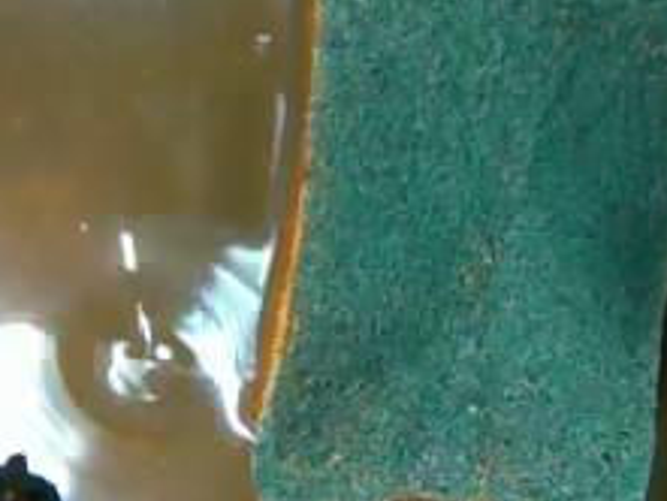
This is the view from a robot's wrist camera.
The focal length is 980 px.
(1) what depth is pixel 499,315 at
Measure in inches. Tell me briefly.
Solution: Pixel 499,315 appears at a camera distance of 5.4 in.
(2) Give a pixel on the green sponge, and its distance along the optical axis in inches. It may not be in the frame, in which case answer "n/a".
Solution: 490,194, 5.2 in
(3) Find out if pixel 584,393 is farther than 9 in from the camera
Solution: No.
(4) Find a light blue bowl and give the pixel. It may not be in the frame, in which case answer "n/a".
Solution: n/a
